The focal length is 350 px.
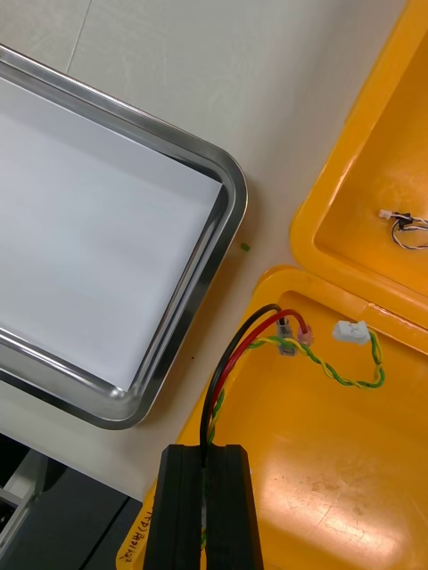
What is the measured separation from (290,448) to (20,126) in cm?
37.3

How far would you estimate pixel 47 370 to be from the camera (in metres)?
0.322

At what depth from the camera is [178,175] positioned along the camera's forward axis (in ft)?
0.935

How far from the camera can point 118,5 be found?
0.270m

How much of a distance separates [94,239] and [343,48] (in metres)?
0.247

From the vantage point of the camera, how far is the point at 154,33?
0.271 m

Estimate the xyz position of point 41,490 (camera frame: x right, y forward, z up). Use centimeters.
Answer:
(-29.2, 61.4, -36.4)

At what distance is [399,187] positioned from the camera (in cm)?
27.4

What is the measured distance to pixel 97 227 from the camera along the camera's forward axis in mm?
303

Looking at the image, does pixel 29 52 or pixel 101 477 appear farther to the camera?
pixel 101 477

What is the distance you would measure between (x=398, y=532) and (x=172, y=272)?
329 millimetres

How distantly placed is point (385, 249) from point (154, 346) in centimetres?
21.2

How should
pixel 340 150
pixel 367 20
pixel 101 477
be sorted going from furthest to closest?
pixel 101 477, pixel 367 20, pixel 340 150

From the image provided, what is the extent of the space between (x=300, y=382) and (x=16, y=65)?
34.0 centimetres

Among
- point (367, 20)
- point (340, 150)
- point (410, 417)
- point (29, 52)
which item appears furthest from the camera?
point (410, 417)

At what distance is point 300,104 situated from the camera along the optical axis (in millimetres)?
272

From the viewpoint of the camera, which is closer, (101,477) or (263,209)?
(263,209)

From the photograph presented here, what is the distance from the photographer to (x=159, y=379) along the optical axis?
298mm

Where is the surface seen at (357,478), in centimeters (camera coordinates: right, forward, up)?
(14.1, 32.7, -18.2)

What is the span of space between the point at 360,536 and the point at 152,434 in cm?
22.6

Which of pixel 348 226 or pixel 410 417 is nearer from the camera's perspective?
pixel 348 226

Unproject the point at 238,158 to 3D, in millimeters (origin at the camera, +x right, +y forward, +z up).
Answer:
(26, 284, 102)

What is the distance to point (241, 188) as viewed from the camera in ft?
0.845
